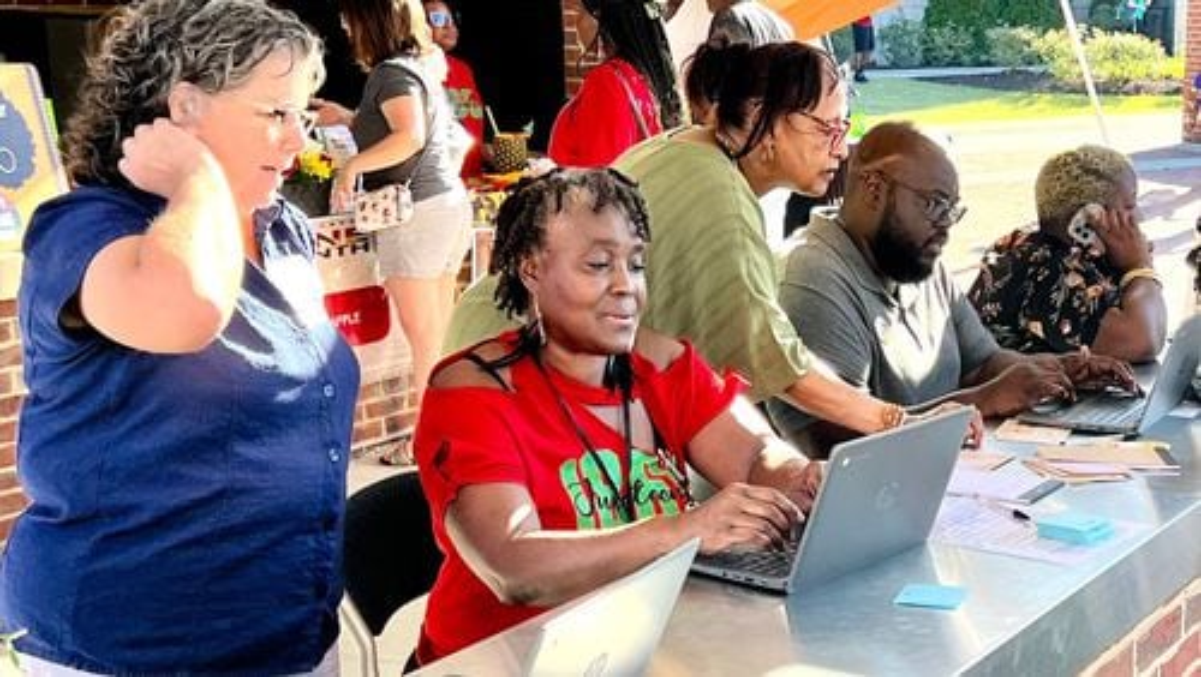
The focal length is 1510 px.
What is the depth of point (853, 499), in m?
1.660
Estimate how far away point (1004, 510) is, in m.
1.940
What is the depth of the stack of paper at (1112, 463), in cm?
220.5
